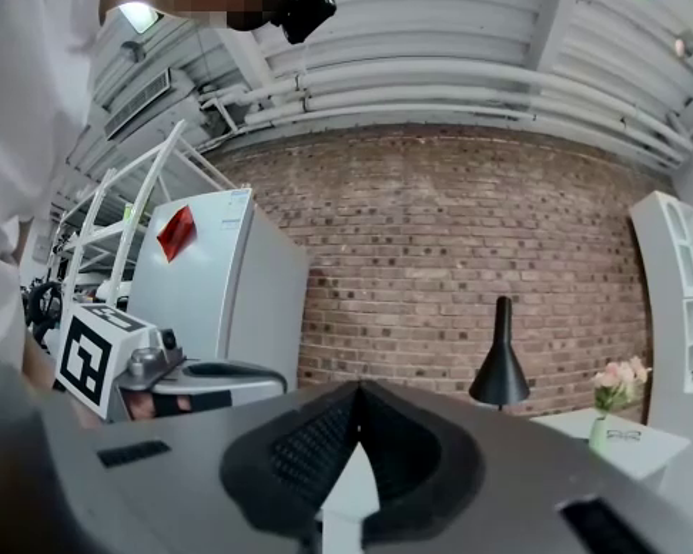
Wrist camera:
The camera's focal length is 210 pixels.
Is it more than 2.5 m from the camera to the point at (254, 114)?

No.

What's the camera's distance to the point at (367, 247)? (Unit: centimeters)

111.0 cm.

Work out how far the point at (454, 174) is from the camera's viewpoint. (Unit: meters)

1.097 m.

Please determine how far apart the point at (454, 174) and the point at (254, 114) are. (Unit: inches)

56.1 in.

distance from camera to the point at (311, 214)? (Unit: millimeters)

1246 mm.

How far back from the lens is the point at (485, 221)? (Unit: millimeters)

991 mm.

